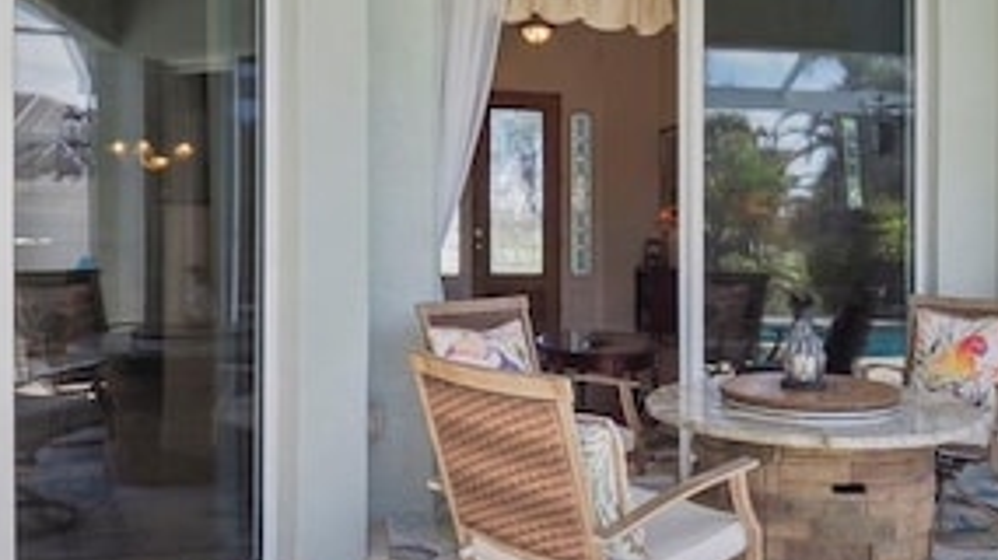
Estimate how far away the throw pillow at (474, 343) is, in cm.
384.4
